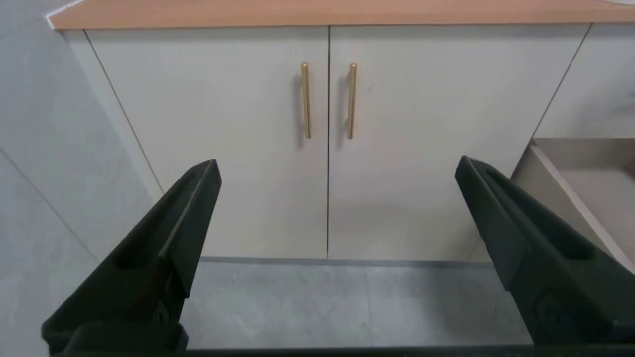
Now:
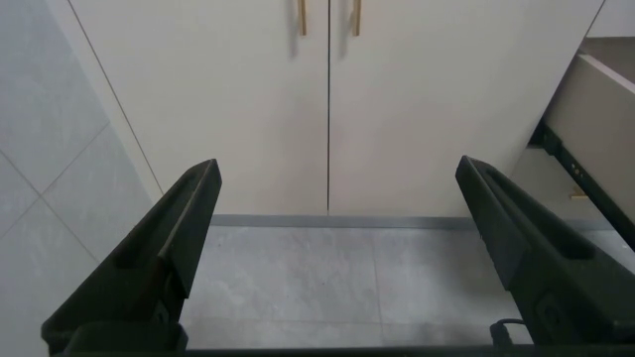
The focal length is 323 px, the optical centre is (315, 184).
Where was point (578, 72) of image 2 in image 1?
[532, 162]
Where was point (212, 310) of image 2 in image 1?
[229, 342]
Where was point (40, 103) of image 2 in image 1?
[99, 190]
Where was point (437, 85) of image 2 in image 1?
[417, 168]
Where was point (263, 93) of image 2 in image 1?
[274, 171]
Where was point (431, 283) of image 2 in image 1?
[416, 318]
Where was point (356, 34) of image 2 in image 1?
[351, 136]
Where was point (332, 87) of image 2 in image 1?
[332, 168]
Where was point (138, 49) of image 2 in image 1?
[173, 140]
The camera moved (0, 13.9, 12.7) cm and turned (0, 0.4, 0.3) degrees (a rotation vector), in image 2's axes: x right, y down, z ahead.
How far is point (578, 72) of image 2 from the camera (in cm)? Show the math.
Same point in image 1: (532, 162)
Lens distortion: too large to triangulate
Depth by eye ≈ 52.2 cm
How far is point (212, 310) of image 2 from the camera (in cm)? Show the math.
Same point in image 1: (229, 342)
Lens distortion: small
With the camera's turn undone = (229, 342) rotated by (0, -0.4, -0.3) degrees = (227, 343)
Parallax in y = 343 − 310 = 33 px
Pixels from centre = 343 − 184 = 159 px
Depth = (focal length × move down − pixels from centre × move ahead) ÷ parallax = (323 × 13.9 − 159 × 12.7) ÷ 33 = (4489.7 − 2019.3) ÷ 33 = 2470.4 ÷ 33 = 74.9 cm
